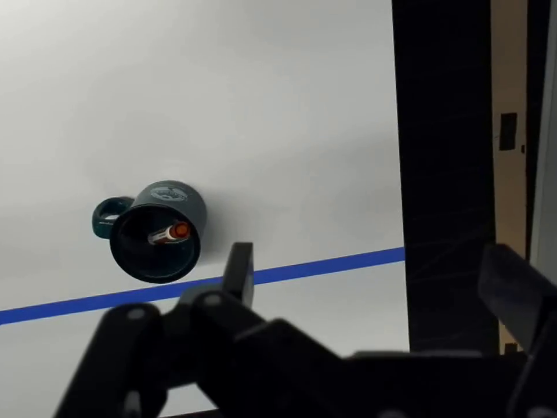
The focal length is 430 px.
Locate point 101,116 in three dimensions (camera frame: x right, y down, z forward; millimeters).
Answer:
(-217, -113, 525)

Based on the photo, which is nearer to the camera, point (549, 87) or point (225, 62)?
point (225, 62)

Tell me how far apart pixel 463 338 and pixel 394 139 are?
1439mm

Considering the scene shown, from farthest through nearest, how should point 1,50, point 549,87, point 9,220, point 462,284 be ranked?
1. point 462,284
2. point 549,87
3. point 9,220
4. point 1,50

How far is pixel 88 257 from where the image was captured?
60.6 centimetres

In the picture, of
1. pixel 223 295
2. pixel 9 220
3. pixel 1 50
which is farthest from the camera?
pixel 9 220

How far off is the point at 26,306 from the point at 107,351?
64.9cm

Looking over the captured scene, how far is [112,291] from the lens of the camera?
2.070 ft

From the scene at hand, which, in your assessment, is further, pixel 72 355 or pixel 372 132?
pixel 72 355

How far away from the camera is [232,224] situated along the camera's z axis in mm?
592

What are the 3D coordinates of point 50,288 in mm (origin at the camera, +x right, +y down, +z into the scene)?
(-333, 116, 626)

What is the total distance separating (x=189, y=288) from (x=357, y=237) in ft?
0.801

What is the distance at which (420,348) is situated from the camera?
171.9 centimetres

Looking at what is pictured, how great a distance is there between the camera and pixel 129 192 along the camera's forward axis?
1.863ft

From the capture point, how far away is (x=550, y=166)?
4.335 ft

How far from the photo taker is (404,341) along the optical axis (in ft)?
2.246

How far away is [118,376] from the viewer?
0.287 ft

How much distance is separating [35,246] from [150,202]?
234mm

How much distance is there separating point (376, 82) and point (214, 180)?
0.239 m

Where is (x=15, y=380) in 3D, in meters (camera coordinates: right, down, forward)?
(-0.427, 0.279, 0.698)

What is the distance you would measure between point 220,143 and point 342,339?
0.368 metres

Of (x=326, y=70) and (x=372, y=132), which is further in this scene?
(x=372, y=132)

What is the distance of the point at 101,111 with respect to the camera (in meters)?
0.523
